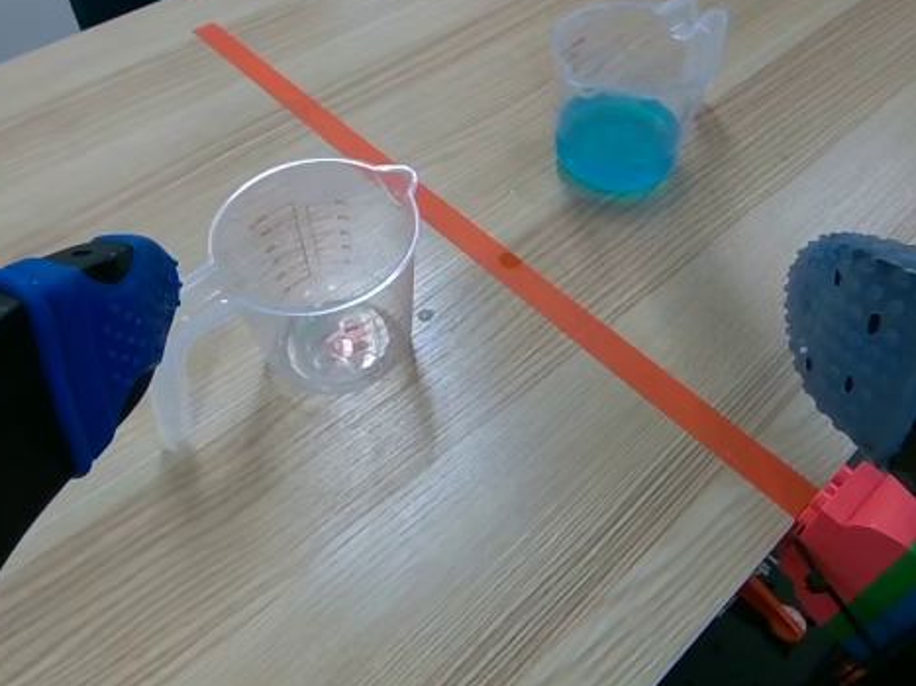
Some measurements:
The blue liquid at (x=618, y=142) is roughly 72 mm across.
